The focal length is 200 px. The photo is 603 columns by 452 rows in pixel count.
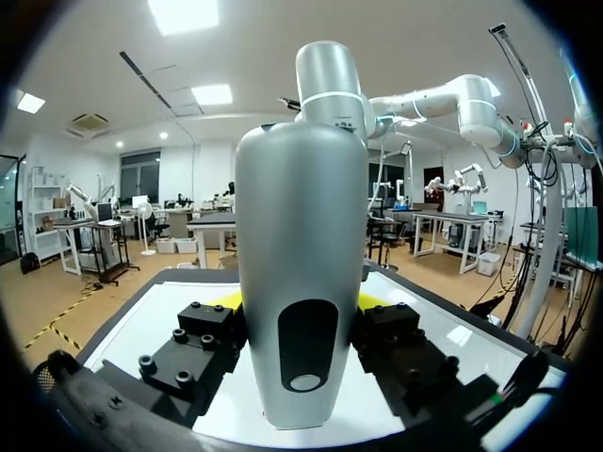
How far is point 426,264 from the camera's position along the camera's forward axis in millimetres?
2602

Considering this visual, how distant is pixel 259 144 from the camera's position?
0.068 m

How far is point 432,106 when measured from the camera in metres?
0.421

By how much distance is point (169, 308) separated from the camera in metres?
0.290

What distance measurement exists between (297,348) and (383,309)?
0.044m

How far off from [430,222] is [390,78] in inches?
165.33

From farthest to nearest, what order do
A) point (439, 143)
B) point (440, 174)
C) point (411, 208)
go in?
point (440, 174) → point (439, 143) → point (411, 208)

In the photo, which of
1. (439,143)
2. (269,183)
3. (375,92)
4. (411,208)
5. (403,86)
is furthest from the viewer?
(439,143)

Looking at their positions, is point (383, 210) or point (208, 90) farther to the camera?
point (383, 210)

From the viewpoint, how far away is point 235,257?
7.437ft

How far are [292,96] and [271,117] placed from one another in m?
0.784

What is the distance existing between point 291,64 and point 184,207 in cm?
347.0

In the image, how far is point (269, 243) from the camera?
70 millimetres

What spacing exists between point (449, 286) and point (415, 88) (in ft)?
9.081

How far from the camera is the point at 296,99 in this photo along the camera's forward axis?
2.911m

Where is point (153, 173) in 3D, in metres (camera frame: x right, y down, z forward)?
(-4.155, -1.281, 4.350)

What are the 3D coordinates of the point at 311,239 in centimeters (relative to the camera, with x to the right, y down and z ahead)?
(0.3, 0.7, 6.8)

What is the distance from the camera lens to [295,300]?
71mm

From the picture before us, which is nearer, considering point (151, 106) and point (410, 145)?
point (151, 106)

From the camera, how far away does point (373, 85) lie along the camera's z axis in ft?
7.532

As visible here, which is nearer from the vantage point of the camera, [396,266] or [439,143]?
[396,266]

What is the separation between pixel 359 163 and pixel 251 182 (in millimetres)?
42

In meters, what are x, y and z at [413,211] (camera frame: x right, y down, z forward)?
(2.249, -0.161, 3.568)
